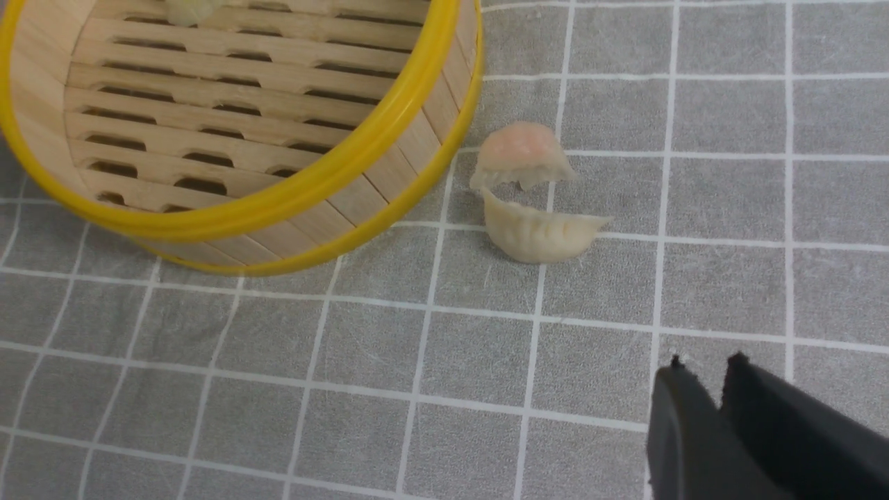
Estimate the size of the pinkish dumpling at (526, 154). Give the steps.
Real span ~ 3.9 cm
Opposite edges: (476, 166), (561, 147)
Apparent span = sqrt((561 - 476)**2 + (166 - 147)**2) = 87 px
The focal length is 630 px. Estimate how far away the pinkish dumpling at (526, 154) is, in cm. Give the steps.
Depth = focal length * real span / apparent span = 630 * 3.9 / 87 = 28.2 cm
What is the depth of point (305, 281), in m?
0.305
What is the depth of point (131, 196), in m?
0.304
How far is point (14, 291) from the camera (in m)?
0.346
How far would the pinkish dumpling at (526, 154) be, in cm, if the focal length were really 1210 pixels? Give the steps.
Depth = focal length * real span / apparent span = 1210 * 3.9 / 87 = 54.2 cm
